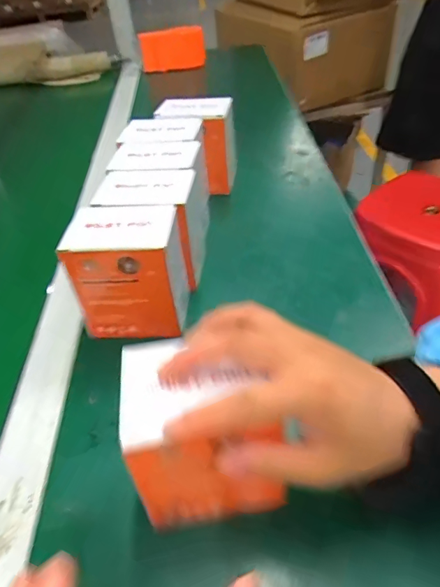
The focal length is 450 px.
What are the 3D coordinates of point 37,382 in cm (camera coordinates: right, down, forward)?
(-15.5, 7.6, 38.4)

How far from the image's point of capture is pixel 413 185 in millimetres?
1054

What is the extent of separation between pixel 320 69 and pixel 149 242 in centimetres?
119.9

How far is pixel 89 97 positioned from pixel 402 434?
43.59 inches

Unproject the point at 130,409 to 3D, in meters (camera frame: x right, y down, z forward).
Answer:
(-0.048, 0.062, 0.241)

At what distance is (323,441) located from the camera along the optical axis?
0.225 metres

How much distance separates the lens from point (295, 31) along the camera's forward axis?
1184 mm

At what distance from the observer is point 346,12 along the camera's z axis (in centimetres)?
116.6

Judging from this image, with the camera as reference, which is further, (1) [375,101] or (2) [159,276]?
(1) [375,101]

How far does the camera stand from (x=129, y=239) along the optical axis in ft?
1.168

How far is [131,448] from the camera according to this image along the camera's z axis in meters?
0.222

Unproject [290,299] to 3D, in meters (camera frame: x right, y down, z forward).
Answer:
(0.069, 0.006, 0.441)

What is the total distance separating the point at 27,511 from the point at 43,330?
0.160 m

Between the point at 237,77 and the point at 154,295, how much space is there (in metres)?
0.878

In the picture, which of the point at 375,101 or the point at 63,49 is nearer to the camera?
the point at 375,101

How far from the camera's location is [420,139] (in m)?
1.248

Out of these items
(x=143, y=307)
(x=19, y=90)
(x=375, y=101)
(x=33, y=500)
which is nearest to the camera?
(x=33, y=500)

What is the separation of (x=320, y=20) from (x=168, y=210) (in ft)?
3.394

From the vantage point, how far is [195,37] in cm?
99.8

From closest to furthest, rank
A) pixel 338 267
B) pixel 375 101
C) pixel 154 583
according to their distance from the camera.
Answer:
pixel 154 583 < pixel 338 267 < pixel 375 101

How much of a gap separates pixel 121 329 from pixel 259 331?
0.195 meters

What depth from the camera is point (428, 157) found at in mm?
1302

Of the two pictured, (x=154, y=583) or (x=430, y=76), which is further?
(x=430, y=76)
